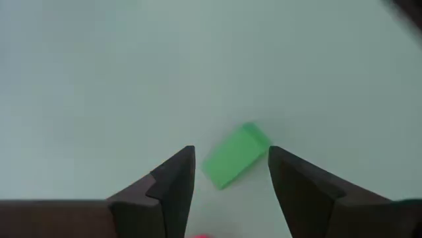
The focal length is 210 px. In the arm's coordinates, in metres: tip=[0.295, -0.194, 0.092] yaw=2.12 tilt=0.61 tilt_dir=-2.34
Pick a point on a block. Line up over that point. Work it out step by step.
Block: pixel (235, 154)
Going straight down, the gripper lands at: (241, 164)
Offset right in the picture ≈ -0.004 m
Offset up in the picture ≈ 0.008 m
Picture right, in the arm's axes = (cos(yaw), sin(yaw)) = (cos(2.12), sin(2.12)) = (-0.522, 0.853)
Picture up, in the arm's axes = (-sin(yaw), cos(yaw)) = (-0.853, -0.522)
Move = offset right × picture right + offset up × picture up = -0.004 × (-0.522, 0.853) + 0.008 × (-0.853, -0.522) = (-0.005, -0.008) m
Target = tip + move = (0.295, -0.194) + (-0.005, -0.008) = (0.290, -0.202) m
Length of the move = √((-0.005)² + (-0.008)²) = 0.009 m
Lined up before the move (within 0.02 m)? 0.009 < 0.02, so yes
